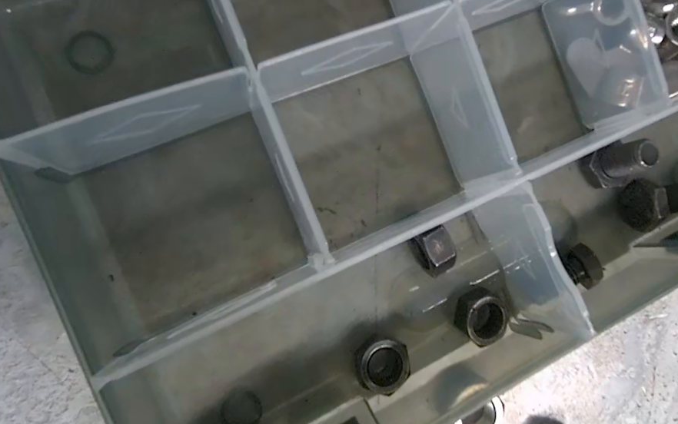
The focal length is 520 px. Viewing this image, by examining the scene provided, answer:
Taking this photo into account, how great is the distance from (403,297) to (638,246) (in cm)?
12.2

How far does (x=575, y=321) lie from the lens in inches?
7.11

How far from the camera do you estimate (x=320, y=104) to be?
22.5 cm

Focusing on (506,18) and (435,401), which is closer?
(435,401)

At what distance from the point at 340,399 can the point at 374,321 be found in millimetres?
33

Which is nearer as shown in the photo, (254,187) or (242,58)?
(242,58)

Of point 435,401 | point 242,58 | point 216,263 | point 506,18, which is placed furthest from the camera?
point 506,18

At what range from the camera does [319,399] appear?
21.8 cm

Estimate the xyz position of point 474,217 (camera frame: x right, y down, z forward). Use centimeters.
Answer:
(6.3, 0.3, 23.1)

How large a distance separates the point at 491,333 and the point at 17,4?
0.218 metres

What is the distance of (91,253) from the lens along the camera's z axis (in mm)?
205

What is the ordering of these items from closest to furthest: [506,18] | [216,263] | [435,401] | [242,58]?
[242,58] → [435,401] → [216,263] → [506,18]

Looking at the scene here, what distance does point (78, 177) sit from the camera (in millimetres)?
209

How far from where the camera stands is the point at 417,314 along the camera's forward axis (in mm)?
225

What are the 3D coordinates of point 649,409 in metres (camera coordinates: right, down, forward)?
(0.158, 0.094, 0.242)

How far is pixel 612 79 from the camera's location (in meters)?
0.211

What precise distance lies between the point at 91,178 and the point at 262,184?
6.1 cm

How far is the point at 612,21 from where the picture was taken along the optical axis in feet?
0.653

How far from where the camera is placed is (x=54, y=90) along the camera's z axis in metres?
0.211

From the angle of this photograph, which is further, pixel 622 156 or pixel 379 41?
pixel 622 156

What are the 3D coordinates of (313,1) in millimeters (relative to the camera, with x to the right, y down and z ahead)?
(-9, -84, 226)

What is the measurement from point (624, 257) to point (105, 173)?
0.752 ft
